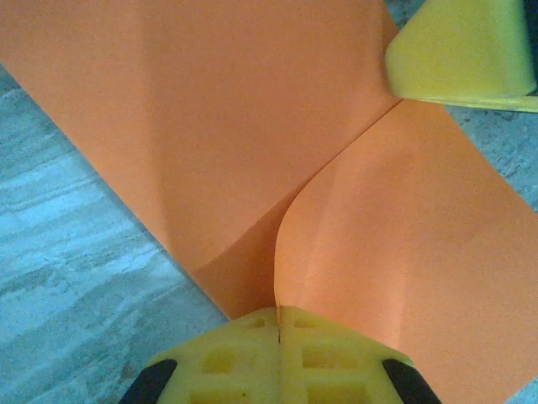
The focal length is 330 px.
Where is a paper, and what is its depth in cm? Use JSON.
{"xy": [208, 108], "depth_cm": 8.5}
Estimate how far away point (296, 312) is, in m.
0.09
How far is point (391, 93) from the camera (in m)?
0.10
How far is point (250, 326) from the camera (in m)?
0.08
